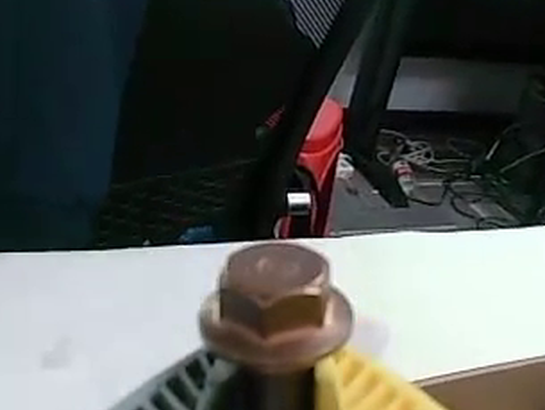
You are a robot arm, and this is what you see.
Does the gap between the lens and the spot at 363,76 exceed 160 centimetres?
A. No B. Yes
B
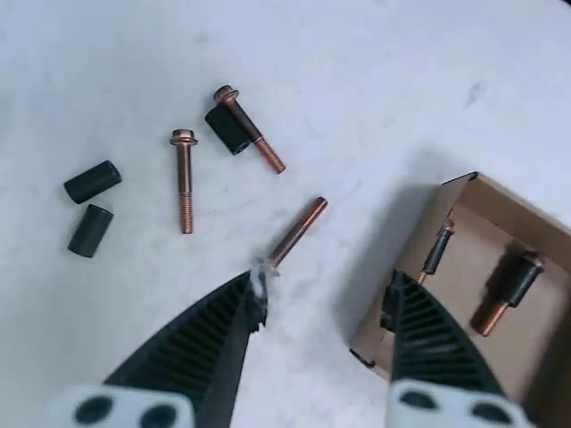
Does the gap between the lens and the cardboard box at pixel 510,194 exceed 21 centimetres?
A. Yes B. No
A
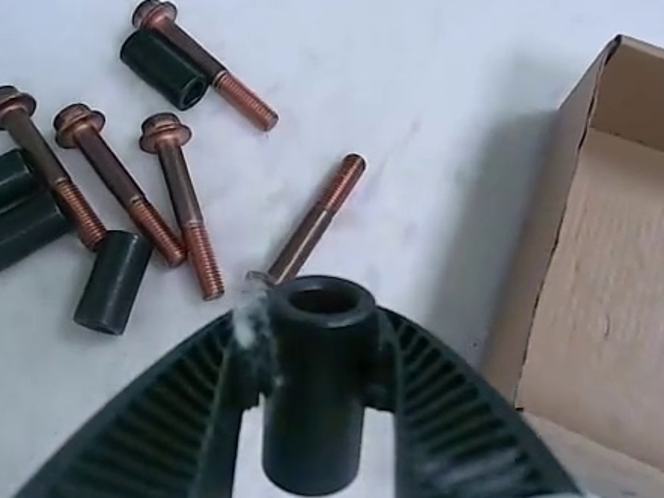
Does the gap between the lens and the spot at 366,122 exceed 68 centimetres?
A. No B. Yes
A
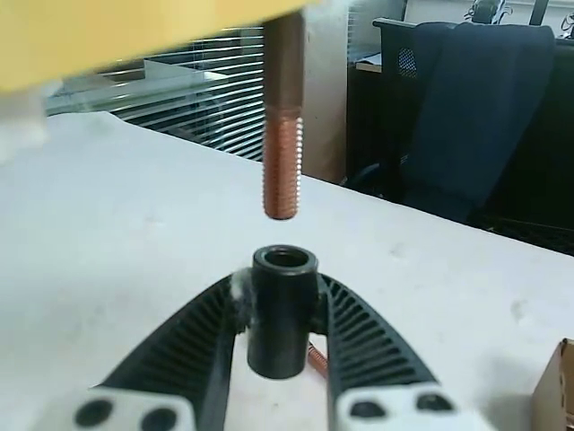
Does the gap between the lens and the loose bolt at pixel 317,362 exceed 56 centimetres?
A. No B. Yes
A
